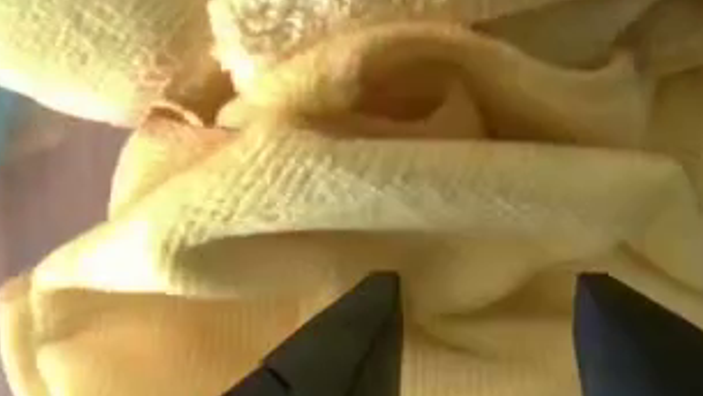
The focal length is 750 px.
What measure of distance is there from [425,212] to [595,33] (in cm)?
4.5

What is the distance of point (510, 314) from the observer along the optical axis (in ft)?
0.44

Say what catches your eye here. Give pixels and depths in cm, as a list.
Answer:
- yellow towels (448,199): 11.5 cm

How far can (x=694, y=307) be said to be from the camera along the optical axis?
0.14 meters

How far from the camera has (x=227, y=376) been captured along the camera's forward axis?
13.3cm

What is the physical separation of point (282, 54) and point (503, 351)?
64 millimetres

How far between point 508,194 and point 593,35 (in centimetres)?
3.4

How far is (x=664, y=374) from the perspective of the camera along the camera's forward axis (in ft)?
0.23

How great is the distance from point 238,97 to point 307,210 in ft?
0.08

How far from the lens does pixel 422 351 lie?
0.430 ft

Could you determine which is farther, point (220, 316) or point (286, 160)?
point (220, 316)

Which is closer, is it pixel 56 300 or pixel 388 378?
pixel 388 378

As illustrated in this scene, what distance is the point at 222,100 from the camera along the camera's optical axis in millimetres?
130

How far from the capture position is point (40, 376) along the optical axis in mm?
144

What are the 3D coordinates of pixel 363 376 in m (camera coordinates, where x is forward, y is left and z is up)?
(0.074, -0.001, -0.018)

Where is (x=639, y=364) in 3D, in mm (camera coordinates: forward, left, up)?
(77, -31, -18)

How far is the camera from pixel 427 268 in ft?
0.42

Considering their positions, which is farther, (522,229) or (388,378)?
(522,229)
